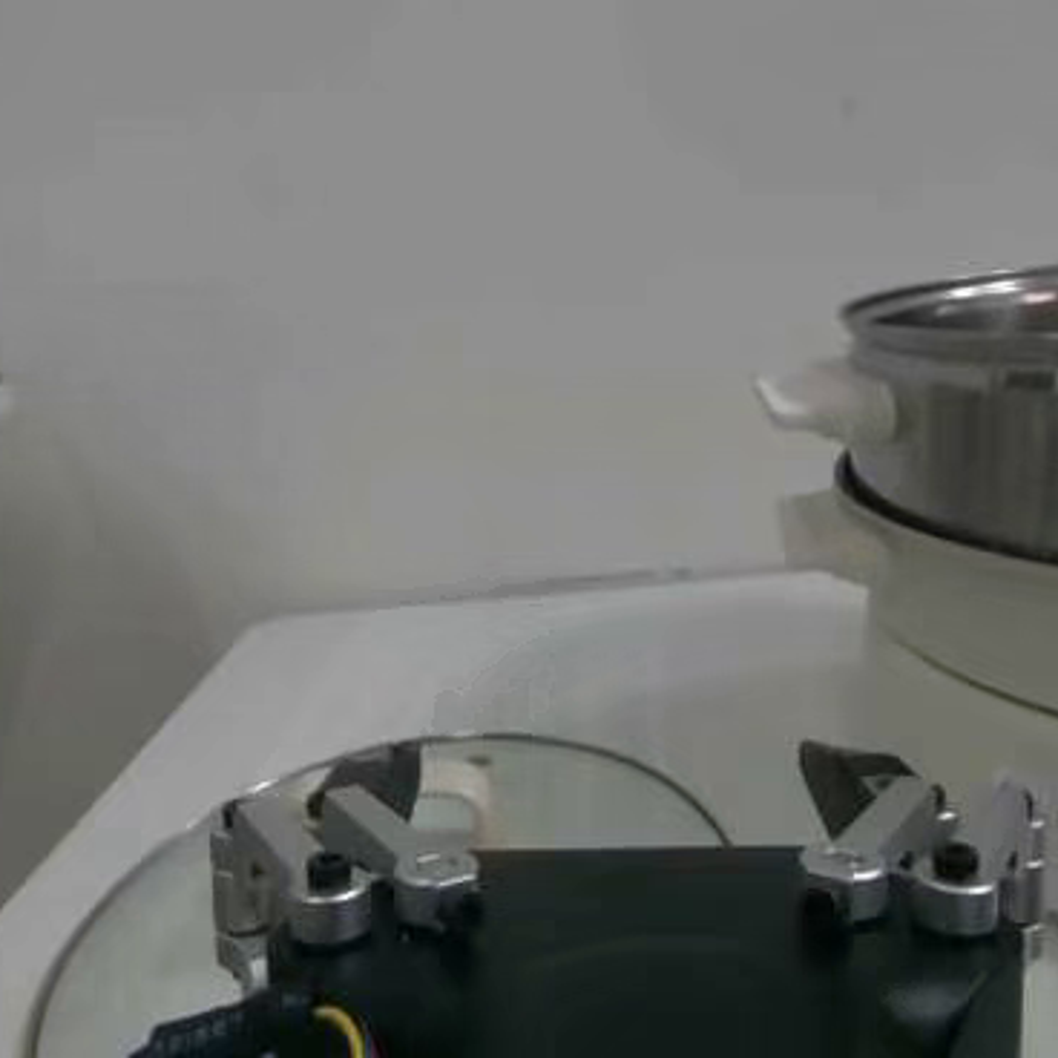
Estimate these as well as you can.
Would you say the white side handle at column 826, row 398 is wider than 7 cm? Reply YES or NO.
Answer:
NO.
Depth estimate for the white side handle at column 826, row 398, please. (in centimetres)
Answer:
About 36.1 cm.
